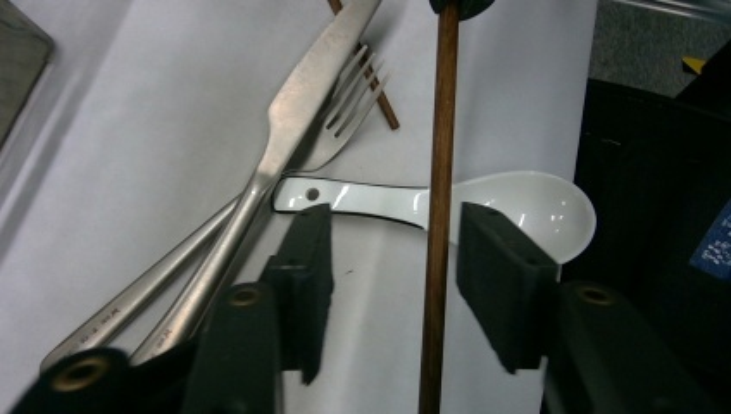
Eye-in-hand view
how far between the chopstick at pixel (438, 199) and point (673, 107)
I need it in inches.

I'd say 14.0 in.

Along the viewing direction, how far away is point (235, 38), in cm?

Roughly 19.4 cm.

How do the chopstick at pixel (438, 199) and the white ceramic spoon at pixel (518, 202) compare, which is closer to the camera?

It's the chopstick.

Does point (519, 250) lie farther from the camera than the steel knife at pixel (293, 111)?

No.

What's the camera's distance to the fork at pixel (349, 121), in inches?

It's about 7.1 in away.

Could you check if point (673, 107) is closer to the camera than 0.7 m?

Yes.

